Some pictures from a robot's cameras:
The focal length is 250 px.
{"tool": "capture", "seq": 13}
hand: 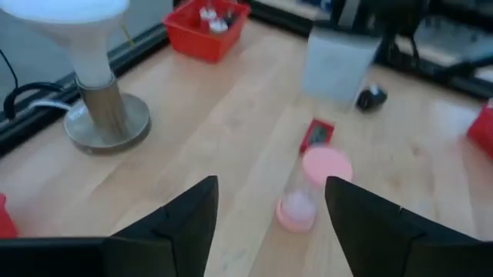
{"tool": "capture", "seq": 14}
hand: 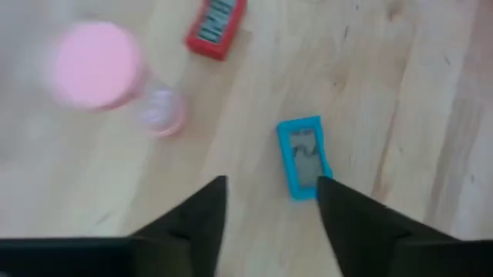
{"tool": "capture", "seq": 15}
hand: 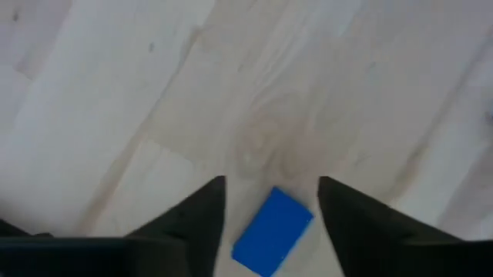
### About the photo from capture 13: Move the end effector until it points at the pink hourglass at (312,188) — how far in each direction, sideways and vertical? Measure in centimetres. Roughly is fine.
4 cm to the right, 6 cm down

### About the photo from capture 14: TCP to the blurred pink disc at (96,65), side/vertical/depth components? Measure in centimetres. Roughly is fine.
8 cm to the left, 5 cm up, 2 cm forward

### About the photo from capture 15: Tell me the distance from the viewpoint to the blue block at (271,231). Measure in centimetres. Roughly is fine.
19 cm

